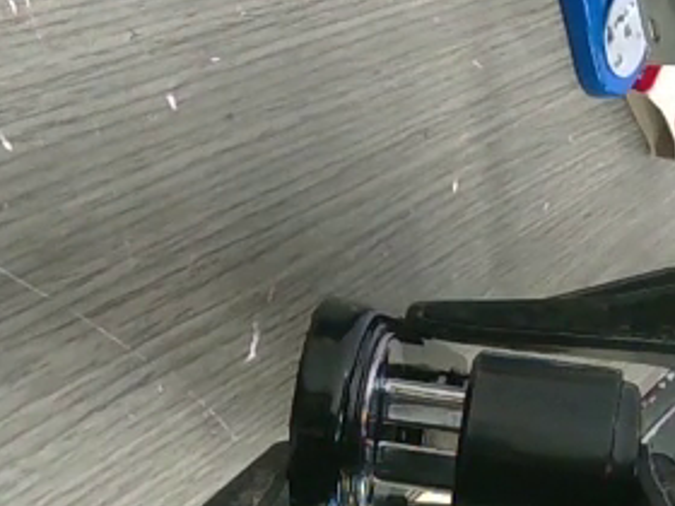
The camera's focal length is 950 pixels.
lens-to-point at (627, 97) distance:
32.1 cm
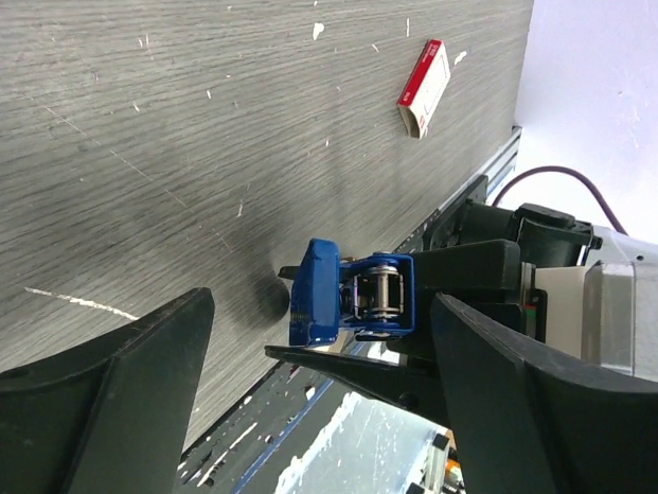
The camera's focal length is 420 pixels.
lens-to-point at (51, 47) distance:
12.5 cm
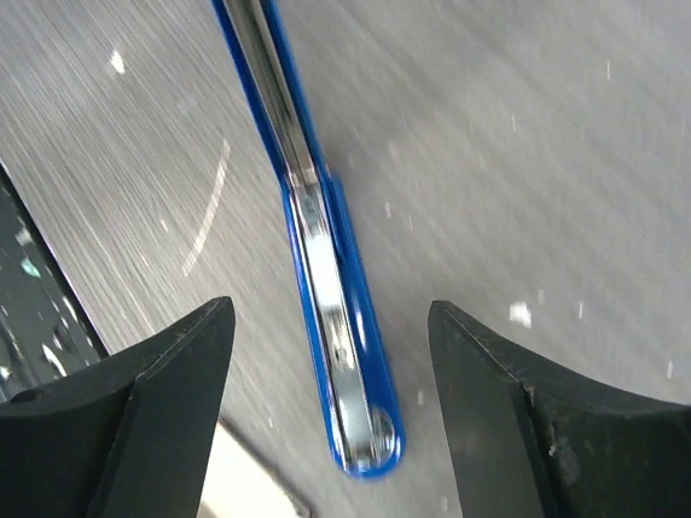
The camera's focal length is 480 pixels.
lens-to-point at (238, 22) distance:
19.0 cm
